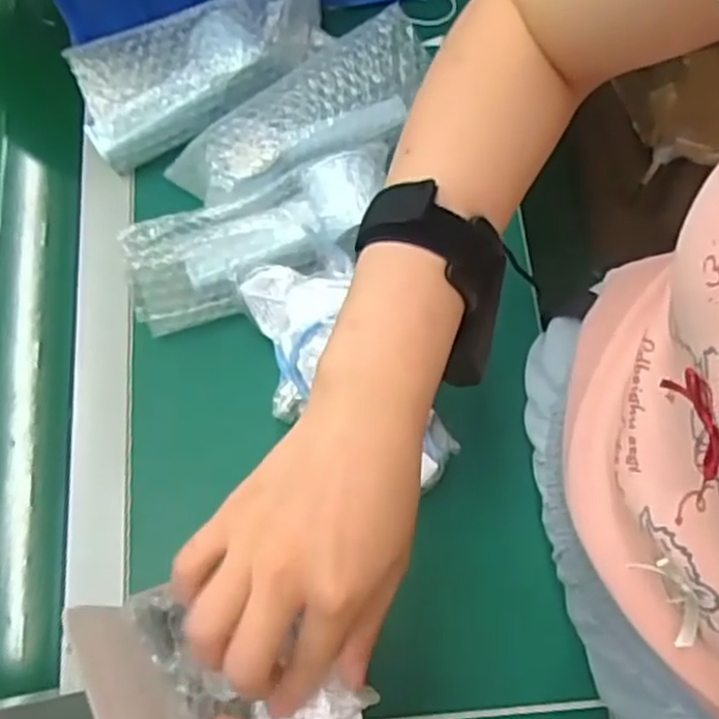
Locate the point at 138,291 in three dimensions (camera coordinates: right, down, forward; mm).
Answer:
(-152, -47, 522)

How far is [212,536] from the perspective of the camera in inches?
11.93

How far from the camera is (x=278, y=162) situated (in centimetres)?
53.2

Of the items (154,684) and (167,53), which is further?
(167,53)

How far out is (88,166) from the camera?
0.589 metres

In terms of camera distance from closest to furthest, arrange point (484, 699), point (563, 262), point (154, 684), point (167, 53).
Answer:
point (154, 684) < point (484, 699) < point (167, 53) < point (563, 262)

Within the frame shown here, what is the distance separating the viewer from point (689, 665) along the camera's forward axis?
0.319 metres

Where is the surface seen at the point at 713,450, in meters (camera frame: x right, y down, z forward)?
(0.106, 0.027, 0.230)

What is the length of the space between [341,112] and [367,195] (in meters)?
0.068

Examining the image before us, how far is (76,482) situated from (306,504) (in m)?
0.502

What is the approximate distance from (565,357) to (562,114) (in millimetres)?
175

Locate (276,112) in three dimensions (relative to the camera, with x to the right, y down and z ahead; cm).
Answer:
(-5.9, -17.5, 53.7)

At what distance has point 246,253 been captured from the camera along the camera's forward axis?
20.93 inches

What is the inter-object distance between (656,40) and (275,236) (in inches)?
11.43

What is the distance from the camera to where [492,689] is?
0.482m

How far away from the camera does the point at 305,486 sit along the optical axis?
28.9 cm

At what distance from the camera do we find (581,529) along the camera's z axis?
1.152 feet

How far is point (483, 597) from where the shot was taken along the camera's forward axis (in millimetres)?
512

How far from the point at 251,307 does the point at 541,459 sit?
22.1cm

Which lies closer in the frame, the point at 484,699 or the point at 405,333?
the point at 405,333

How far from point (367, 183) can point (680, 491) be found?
1.014 feet

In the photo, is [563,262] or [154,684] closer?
[154,684]

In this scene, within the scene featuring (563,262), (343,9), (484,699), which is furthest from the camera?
(563,262)
